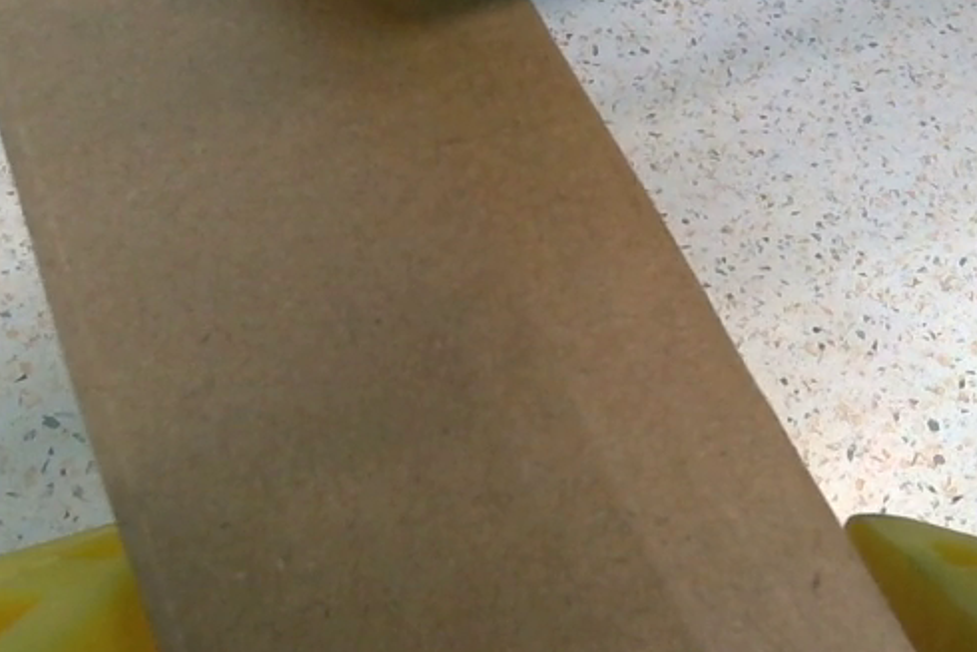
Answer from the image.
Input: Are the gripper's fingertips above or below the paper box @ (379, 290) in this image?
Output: Below
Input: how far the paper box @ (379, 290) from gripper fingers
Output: Approx. 41 millimeters
